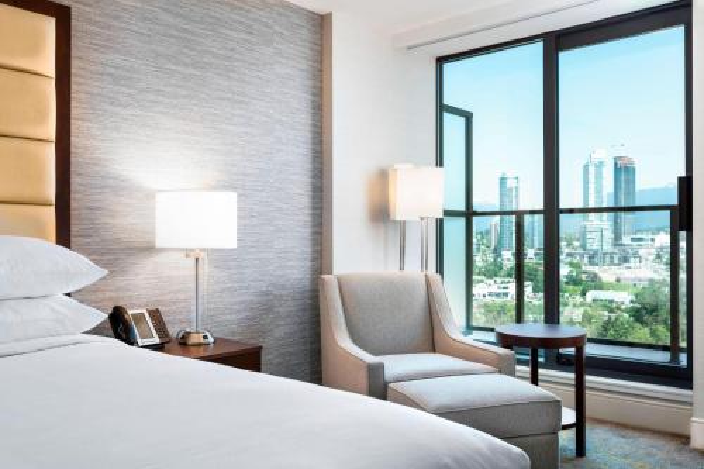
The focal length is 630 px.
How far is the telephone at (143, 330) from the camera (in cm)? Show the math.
Opposite edges: (110, 325), (168, 330)
Actual span across the line of sight ≈ 24.2 cm
Span in pixels = sqrt((168 - 110)^2 + (330 - 325)^2) = 58 px
Distance = focal length * actual span / span in pixels = 630 * 24.2 / 58 = 262.9 cm
